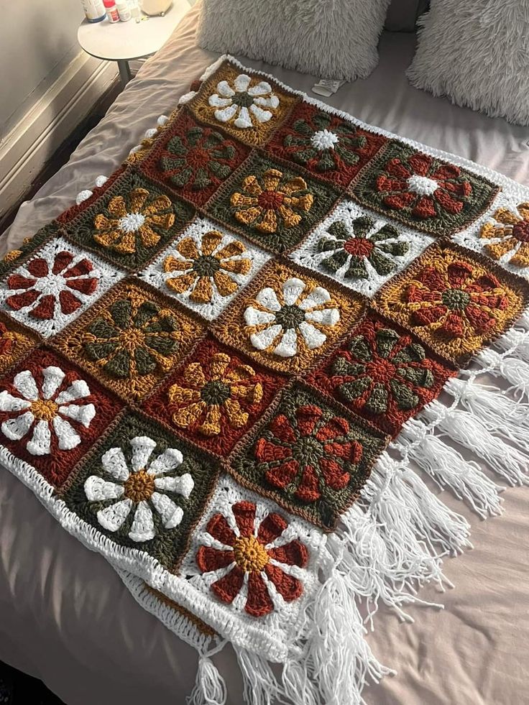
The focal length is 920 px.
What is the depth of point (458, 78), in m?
1.97
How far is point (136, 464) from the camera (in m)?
1.52
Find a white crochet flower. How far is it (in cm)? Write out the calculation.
Position in the image: (139, 489)
Edges: (97, 512), (182, 460)
Size in the image = √((182 − 97)² + (512 − 460)²) = 100 px
Actual size ≈ 16.2 cm
Depth = focal length × actual size ÷ size in the image = 920 × 16.2 ÷ 100 = 149.0 cm
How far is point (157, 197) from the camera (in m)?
1.85
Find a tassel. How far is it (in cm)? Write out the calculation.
Position in the image: (371, 565)
Edges: (341, 517), (412, 621)
Size in the image = √((412 − 341)² + (621 − 517)²) = 126 px
Actual size ≈ 19.6 cm
Depth = focal length × actual size ÷ size in the image = 920 × 19.6 ÷ 126 = 143.1 cm
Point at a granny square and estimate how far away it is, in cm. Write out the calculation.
Position in the image: (308, 455)
Edges: (231, 458), (379, 454)
Size in the image = √((379 − 231)² + (458 − 454)²) = 148 px
Actual size ≈ 24.5 cm
Depth = focal length × actual size ÷ size in the image = 920 × 24.5 ÷ 148 = 152.3 cm
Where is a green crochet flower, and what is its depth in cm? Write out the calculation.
Position in the image: (132, 338)
Edges: (83, 346), (179, 330)
Size in the image = √((179 − 83)² + (346 − 330)²) = 97 px
Actual size ≈ 17.4 cm
Depth = focal length × actual size ÷ size in the image = 920 × 17.4 ÷ 97 = 165.0 cm
